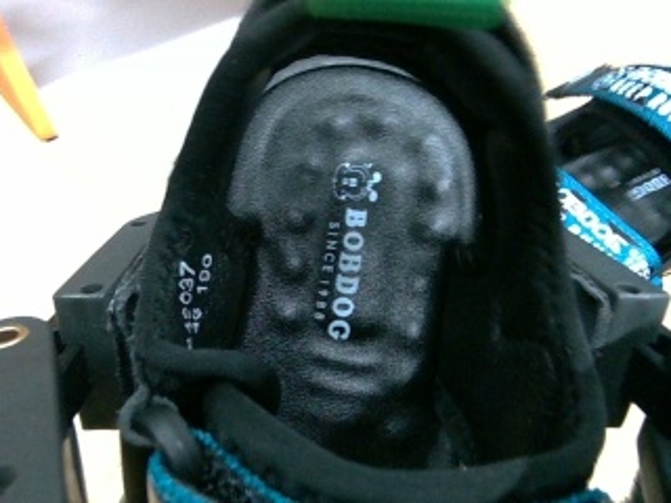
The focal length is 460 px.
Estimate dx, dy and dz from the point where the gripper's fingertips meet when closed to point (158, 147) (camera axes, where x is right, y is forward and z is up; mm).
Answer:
(-66, 65, 36)

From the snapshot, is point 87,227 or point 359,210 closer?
point 359,210

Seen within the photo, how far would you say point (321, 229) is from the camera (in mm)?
75

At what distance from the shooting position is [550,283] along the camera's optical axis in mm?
67

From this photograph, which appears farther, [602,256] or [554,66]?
[554,66]

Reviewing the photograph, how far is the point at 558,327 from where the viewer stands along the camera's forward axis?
0.215 ft

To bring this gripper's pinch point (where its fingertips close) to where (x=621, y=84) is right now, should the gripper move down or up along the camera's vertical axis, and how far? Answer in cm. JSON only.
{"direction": "up", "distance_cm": 5.0}

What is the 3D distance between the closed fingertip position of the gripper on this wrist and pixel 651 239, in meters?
0.10

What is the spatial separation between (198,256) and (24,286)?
0.11 m

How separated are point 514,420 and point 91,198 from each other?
15.7 centimetres

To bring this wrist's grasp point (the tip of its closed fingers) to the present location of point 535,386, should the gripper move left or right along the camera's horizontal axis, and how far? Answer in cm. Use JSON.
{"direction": "right", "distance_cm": 3.1}

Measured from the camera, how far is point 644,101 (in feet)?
0.48

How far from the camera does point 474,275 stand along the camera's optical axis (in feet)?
0.24

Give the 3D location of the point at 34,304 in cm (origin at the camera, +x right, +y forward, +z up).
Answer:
(-9.6, 13.8, -1.7)

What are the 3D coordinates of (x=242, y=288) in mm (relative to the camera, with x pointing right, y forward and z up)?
(-16, 76, -6)

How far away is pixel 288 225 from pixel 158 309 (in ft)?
0.08

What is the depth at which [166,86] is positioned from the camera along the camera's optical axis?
19.1 cm

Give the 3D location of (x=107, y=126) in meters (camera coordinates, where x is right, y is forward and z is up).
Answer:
(-0.089, 0.171, 0.049)

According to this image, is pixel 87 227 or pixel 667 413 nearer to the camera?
pixel 667 413

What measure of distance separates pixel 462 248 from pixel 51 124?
0.512 ft

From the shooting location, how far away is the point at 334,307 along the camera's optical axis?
0.07 m

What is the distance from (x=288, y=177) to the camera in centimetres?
7.5

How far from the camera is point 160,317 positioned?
0.210 ft

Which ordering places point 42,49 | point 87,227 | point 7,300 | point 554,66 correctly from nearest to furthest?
point 7,300 < point 87,227 < point 42,49 < point 554,66

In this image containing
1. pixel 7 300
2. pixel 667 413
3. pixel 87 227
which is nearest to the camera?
pixel 667 413

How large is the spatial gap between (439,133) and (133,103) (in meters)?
0.15
